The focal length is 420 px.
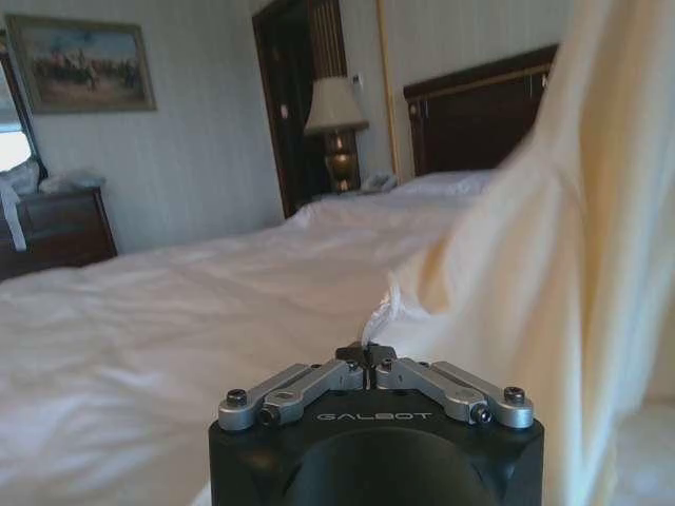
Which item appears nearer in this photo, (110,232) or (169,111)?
(110,232)

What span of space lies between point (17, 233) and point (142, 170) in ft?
3.506

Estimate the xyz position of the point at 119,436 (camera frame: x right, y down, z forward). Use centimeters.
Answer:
(-23.7, 19.3, 44.3)

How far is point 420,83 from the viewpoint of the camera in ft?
7.643

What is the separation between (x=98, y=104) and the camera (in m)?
3.005

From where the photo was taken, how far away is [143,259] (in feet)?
4.573

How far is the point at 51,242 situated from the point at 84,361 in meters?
2.373

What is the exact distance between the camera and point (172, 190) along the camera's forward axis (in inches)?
133.72

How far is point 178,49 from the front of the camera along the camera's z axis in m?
3.304

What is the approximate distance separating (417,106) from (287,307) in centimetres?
196.8

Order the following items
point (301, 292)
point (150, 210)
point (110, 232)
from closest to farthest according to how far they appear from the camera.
1. point (301, 292)
2. point (110, 232)
3. point (150, 210)

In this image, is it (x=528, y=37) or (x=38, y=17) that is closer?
(x=528, y=37)

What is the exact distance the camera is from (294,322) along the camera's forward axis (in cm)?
68.4

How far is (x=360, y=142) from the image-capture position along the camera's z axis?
2.936 metres

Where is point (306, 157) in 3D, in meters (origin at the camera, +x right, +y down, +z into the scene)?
(-0.309, -0.933, 3.854)

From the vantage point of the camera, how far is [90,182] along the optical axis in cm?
262.1

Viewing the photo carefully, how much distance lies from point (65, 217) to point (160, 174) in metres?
0.912

